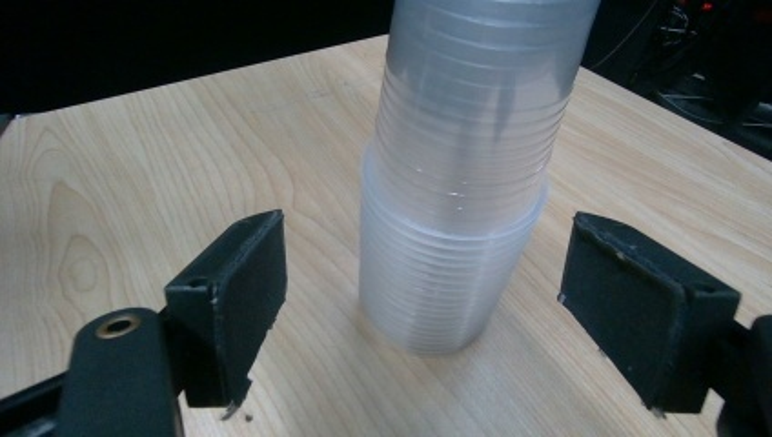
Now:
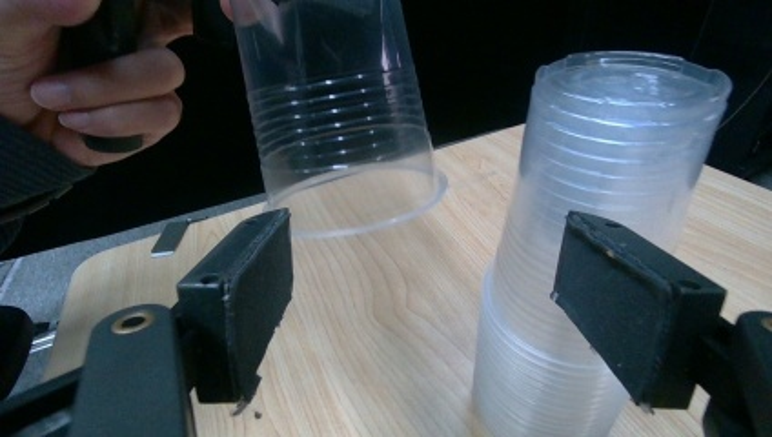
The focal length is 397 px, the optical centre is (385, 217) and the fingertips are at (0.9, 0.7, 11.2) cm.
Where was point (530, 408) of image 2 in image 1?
[416, 295]
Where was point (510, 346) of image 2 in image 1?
[394, 228]
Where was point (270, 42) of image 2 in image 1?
out of view
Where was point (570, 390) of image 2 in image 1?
[457, 269]
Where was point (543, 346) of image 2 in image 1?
[429, 223]
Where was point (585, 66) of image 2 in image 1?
out of view
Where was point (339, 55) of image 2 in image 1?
out of view
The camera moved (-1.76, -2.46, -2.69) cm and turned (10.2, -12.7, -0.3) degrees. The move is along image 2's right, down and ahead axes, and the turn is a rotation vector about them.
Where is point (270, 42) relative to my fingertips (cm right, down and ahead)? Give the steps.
Match in image 1: out of view, so can't triangulate
Estimated depth: about 12.2 cm
Right of the camera = (x - centre x) * depth / focal length = (270 - 385) * 12.2 / 397 = -3.5 cm
Down from the camera = (y - centre y) * depth / focal length = (42 - 217) * 12.2 / 397 = -5.4 cm
From the fingertips = (right, down, depth) - fingertips = (-3.5, -5.4, 12.2) - (0.9, 0.7, 11.2) = (-4.4, -6.1, 1.0) cm
Between the fingers? no
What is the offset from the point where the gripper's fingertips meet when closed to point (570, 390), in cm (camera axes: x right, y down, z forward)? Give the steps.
Match in image 1: (457, 269)
Lens distortion: small
With the camera's turn undone = (457, 269) rotated by (-10.2, 12.7, 0.3) degrees = (558, 351)
Shift in y = 351 - 390 = -39 px
Pixels from centre = 351 - 217 = 134 px
Depth = (focal length * move down - pixels from centre * move ahead) / shift = (397 * (-2.46) - 134 * (-2.69)) / (-39) = (-976.62 - (-360.46)) / (-39) = -616.16 / (-39) = 15.8 cm
Right of the camera = (x - centre x) * depth / focal length = (570 - 385) * 15.8 / 397 = 7.4 cm
Down from the camera = (y - centre y) * depth / focal length = (390 - 217) * 15.8 / 397 = 6.9 cm
From the fingertips = (right, down, depth) - fingertips = (7.4, 6.9, 15.8) - (0.9, 0.7, 11.2) = (6.5, 6.2, 4.6) cm
Between the fingers? no
